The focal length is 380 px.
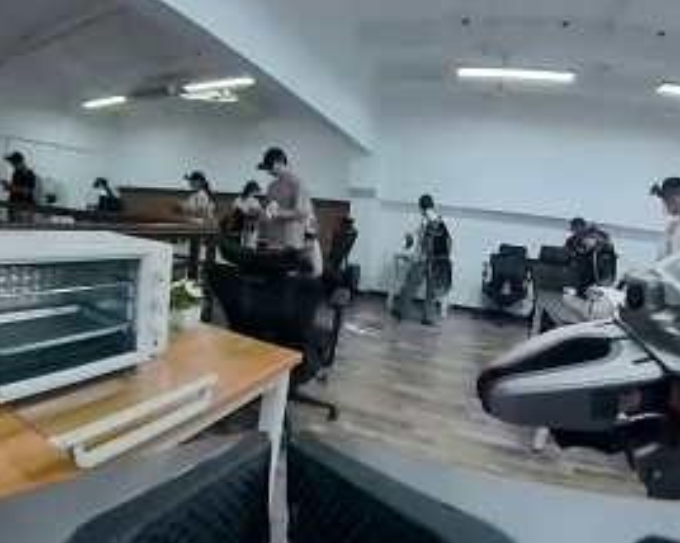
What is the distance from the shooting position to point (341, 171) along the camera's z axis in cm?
552.3

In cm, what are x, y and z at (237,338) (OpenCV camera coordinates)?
(-29.5, 20.0, 108.2)

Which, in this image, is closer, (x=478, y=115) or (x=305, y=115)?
(x=305, y=115)

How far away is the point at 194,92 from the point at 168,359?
17.983 feet

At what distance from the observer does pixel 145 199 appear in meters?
5.530

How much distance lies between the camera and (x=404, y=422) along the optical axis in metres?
2.259

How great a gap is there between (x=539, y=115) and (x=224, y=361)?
5417mm

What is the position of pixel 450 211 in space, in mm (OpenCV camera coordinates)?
(1542, -813, 5288)

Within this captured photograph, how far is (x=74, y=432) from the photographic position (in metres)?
0.417

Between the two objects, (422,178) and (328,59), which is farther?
(422,178)

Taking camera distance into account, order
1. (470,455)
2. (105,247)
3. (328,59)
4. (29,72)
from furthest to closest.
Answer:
1. (29,72)
2. (328,59)
3. (470,455)
4. (105,247)

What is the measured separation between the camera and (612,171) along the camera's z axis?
15.008ft

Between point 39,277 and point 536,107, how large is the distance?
5.731 m

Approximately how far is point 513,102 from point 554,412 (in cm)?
569.1

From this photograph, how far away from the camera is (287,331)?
162.8 centimetres

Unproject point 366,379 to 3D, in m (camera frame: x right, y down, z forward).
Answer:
(0.207, 0.801, 2.837)

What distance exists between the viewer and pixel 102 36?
393.5 cm

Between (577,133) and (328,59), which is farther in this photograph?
(577,133)

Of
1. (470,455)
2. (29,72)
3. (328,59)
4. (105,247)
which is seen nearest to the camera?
(105,247)

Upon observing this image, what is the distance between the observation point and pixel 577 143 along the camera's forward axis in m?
4.675

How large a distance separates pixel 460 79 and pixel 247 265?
4815 millimetres

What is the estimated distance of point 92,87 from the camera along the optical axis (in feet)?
17.039

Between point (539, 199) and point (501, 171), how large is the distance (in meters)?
0.623
